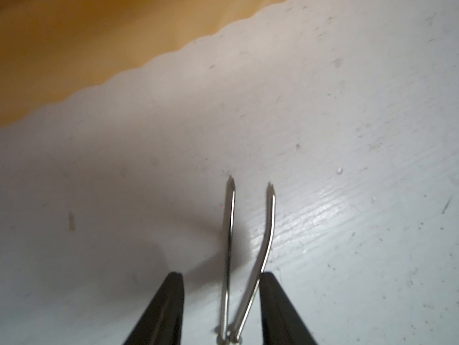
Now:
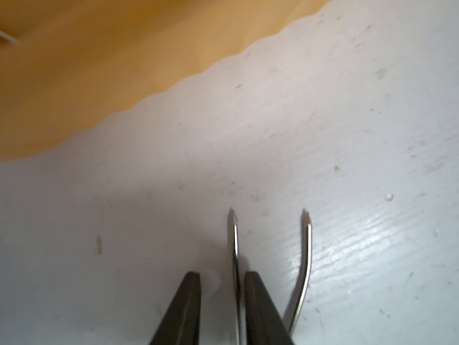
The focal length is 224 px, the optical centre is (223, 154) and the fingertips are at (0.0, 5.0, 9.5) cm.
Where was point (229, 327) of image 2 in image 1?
[217, 277]
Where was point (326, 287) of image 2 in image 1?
[286, 249]
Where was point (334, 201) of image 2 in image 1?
[295, 175]
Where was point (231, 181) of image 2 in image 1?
[204, 157]
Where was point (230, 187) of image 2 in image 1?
[203, 163]
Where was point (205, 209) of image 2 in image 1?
[179, 184]
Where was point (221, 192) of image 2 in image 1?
[195, 167]
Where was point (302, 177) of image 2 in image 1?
[268, 154]
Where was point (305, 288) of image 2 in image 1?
[268, 250]
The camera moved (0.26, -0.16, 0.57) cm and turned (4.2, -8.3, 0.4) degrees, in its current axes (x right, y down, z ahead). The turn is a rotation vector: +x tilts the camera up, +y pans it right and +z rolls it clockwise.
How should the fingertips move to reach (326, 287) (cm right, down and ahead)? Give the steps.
Same point in image 1: (286, 249)
Lens distortion: small, but non-square pixels can throw off triangulation
Depth by eye ≈ 8.9 cm
Right of the camera ≈ 4.1 cm
Down from the camera ≈ 4.9 cm
Offset = (right, down, depth) − fingertips = (4.1, 4.9, 8.9) − (0.0, 5.0, 9.5) = (4.1, -0.1, -0.6) cm
Between the fingers? maybe
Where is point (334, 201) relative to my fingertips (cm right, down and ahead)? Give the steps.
Same point in image 1: (295, 175)
Lens distortion: small
Corrected for the turn = (295, 175) rotated by (-4.2, 8.3, -0.4) degrees = (334, 193)
Parallax in y = 193 − 201 = -8 px, too small to triangulate
Depth by eye ≈ 8.7 cm
Right of the camera = (x − centre x) × depth / focal length = (334 − 223) × 8.7 / 224 = 4.3 cm
Down from the camera = (y − centre y) × depth / focal length = (201 − 154) × 8.7 / 224 = 1.8 cm
Offset = (right, down, depth) − fingertips = (4.3, 1.8, 8.7) − (0.0, 5.0, 9.5) = (4.3, -3.2, -0.8) cm
Between the fingers? no
